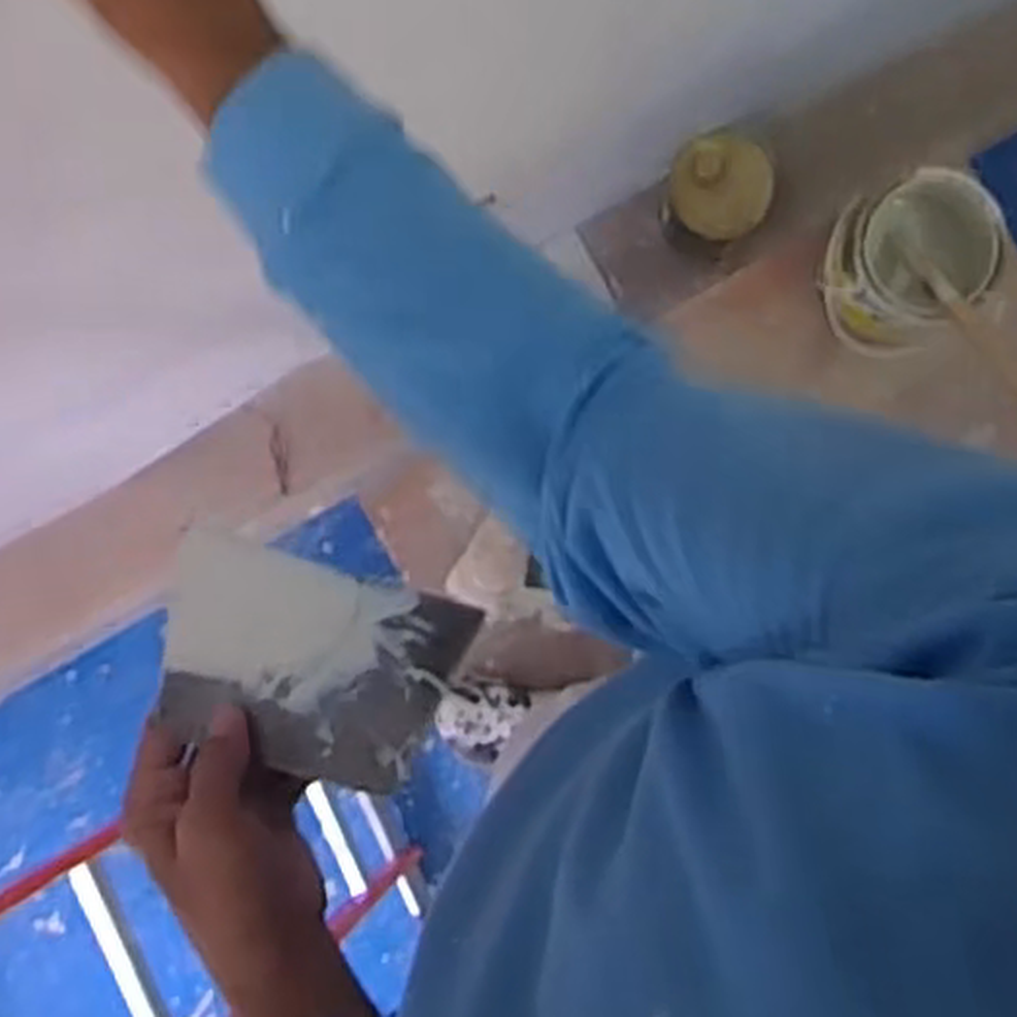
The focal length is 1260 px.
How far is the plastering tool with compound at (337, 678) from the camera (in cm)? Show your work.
Endpoints: (165, 620), (441, 701)
True size: about 13.5 cm
Size in the image = sqrt((441 - 165)^2 + (701 - 620)^2) = 288 px
Depth = focal length * true size / size in the image = 1260 * 13.5 / 288 = 59.1 cm
